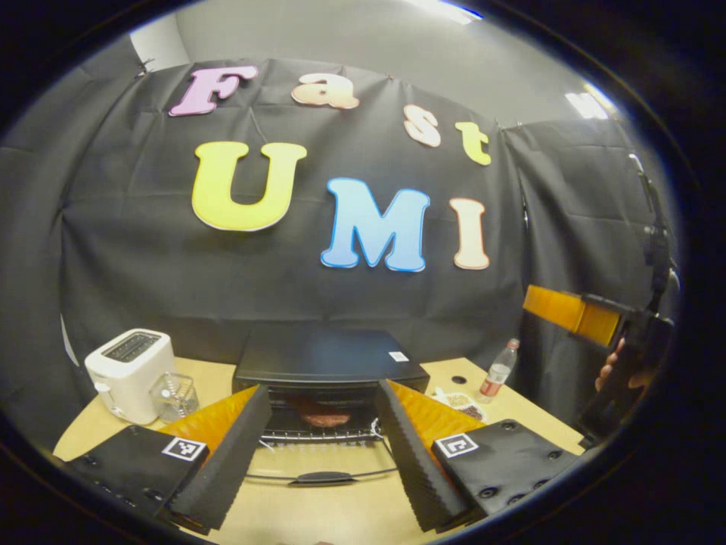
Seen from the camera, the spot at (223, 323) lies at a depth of sixty centimetres.
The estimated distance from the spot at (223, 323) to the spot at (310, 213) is forty-five centimetres.
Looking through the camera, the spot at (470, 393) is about fifty-nine centimetres away.
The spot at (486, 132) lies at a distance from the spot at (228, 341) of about one hundred fifty-three centimetres.
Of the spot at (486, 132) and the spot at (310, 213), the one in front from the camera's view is the spot at (310, 213).
